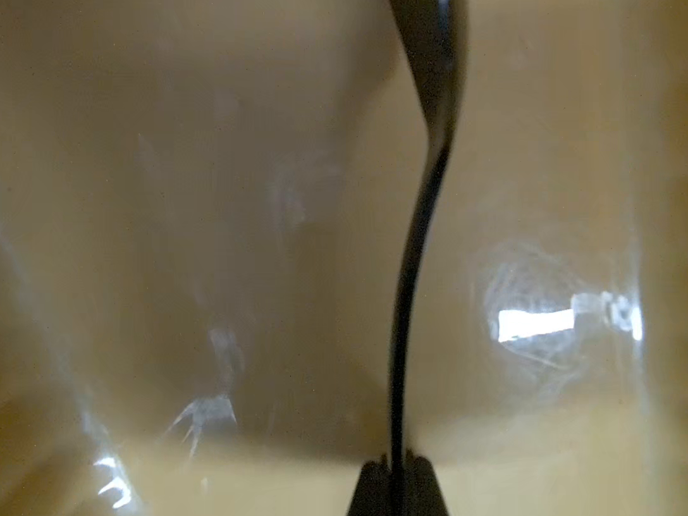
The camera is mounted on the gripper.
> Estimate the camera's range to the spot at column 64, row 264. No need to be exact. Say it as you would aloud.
Nine centimetres.
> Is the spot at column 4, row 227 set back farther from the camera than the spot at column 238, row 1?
Yes.
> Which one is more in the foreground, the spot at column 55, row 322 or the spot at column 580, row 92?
The spot at column 580, row 92.
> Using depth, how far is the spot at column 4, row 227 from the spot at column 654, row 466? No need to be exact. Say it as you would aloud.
Fifteen centimetres.
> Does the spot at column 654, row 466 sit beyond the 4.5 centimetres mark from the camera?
Yes.
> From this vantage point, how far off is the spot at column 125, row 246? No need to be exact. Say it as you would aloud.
Nine centimetres.
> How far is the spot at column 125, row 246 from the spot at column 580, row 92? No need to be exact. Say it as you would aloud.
Nine centimetres.
